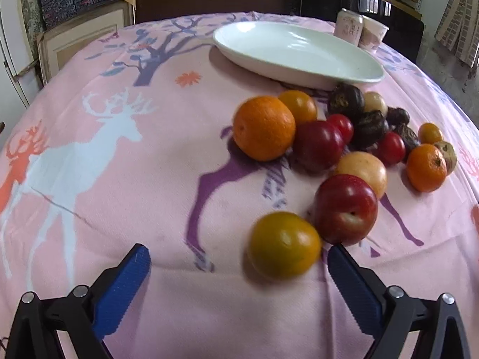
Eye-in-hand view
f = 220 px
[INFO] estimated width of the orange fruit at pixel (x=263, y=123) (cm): 4.4
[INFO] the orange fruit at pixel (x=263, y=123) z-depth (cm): 13.4
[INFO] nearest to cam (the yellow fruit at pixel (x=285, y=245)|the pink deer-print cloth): yellow fruit
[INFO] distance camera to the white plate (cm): 28.5
